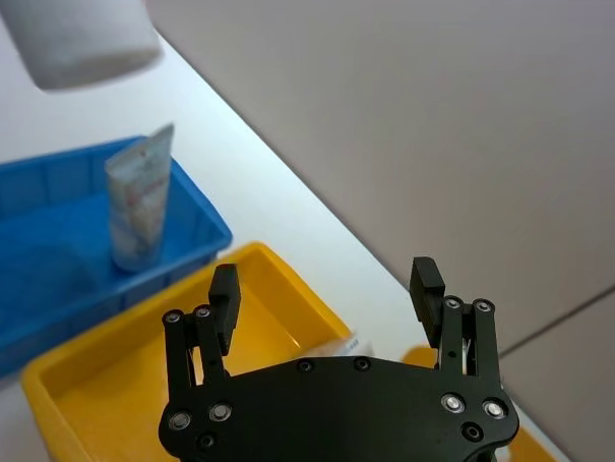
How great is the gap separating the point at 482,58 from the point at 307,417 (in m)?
0.377

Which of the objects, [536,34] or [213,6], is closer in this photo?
[536,34]

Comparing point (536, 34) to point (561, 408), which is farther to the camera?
point (561, 408)

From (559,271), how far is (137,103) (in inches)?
22.72

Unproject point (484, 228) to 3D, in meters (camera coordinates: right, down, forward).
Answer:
(0.195, -0.003, 0.438)

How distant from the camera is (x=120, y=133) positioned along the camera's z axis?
538 millimetres

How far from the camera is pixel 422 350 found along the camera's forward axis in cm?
36.9

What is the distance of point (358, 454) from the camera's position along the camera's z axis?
96 millimetres

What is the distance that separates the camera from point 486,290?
1.536 feet

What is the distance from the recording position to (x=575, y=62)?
32.3cm

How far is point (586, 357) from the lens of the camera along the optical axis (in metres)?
0.414

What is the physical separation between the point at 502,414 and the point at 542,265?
35.8 centimetres

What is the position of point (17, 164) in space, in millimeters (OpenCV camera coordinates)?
(-288, -66, 396)

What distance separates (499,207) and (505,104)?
0.344 ft

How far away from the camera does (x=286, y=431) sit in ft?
0.334

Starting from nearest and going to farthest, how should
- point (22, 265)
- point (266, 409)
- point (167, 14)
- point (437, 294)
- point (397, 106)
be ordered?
point (266, 409), point (437, 294), point (22, 265), point (397, 106), point (167, 14)

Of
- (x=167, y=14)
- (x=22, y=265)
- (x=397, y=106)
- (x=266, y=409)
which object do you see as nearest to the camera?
(x=266, y=409)

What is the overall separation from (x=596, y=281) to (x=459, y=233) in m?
0.139

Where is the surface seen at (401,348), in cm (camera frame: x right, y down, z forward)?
(11.4, 14.3, 48.3)

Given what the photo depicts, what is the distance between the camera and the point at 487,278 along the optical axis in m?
0.462

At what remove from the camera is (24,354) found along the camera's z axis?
315mm

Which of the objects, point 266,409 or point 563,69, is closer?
point 266,409

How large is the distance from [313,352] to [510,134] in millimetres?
287
